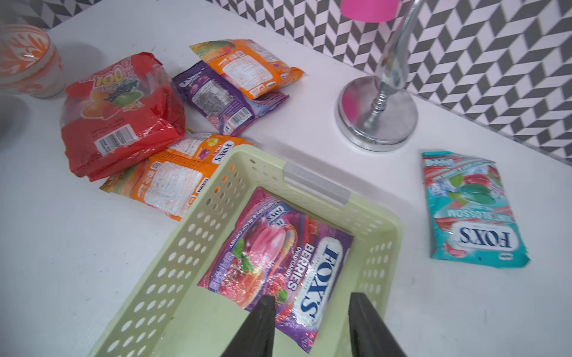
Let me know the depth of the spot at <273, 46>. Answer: It's about 43.1 centimeters away.
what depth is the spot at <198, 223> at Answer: 22.5 centimeters.
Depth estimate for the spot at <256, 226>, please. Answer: 25.5 centimeters.
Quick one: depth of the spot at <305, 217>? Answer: I'd estimate 27.4 centimeters.
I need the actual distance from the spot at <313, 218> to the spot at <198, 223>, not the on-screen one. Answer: It's about 14.5 centimeters.
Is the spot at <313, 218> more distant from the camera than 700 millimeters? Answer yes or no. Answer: no
